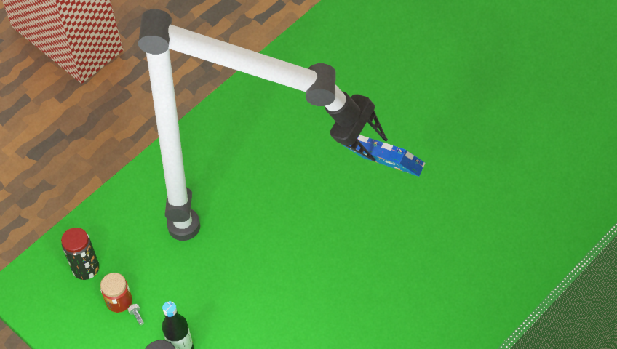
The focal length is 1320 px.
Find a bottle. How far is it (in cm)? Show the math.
Position in the image: (176, 328)
Endpoints: (162, 330), (186, 323)
Apparent size = √((186 - 162)² + (330 - 323)²) = 25 px
Actual size ≈ 5.7 cm
Depth = focal length × actual size / apparent size = 1320 × 5.7 / 25 = 301.0 cm
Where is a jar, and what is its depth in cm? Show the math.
Position in the image: (80, 253)
Endpoints: (67, 258), (93, 248)
Apparent size = √((93 - 67)² + (258 - 248)²) = 28 px
Actual size ≈ 6.8 cm
Depth = focal length × actual size / apparent size = 1320 × 6.8 / 28 = 320.6 cm
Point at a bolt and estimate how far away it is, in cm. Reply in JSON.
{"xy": [134, 311], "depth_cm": 323.9}
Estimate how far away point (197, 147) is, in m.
3.516
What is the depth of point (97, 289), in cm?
330.0
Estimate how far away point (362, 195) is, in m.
3.413
